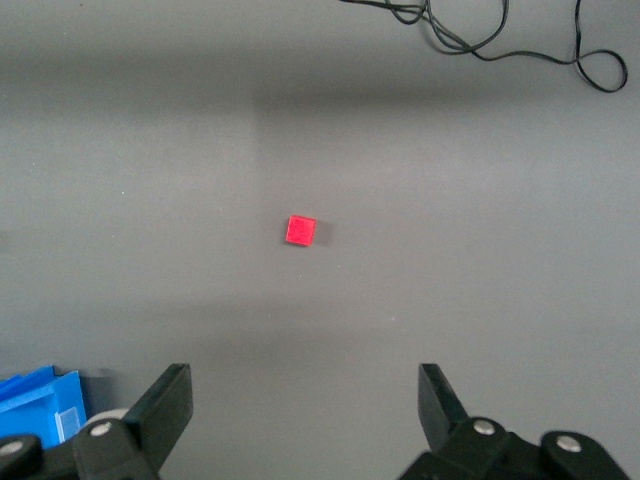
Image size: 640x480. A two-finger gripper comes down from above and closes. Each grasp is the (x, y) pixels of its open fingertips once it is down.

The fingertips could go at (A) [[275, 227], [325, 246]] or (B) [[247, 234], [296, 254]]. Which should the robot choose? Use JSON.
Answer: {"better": "A", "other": "misses"}

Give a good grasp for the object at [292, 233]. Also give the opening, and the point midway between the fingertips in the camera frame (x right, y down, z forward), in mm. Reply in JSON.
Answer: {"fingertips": [[284, 225], [320, 232]], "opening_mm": 56, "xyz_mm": [-30, -18, 578]}

